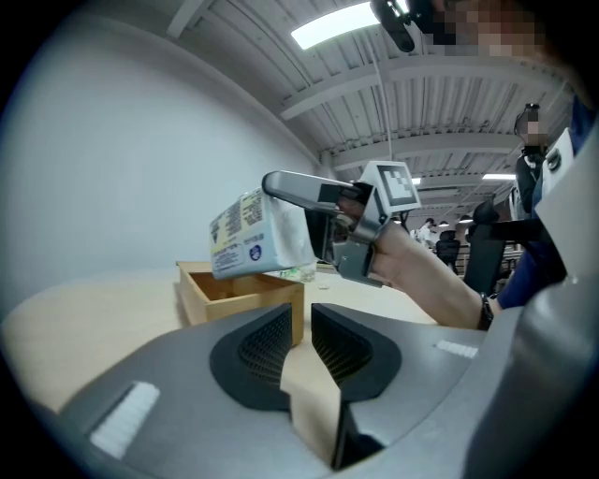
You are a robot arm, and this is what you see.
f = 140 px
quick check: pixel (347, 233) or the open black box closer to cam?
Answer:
Not visible
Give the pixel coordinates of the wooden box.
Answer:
(235, 291)
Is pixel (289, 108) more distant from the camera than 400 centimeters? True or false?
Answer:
False
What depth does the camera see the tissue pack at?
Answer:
14.1 centimeters
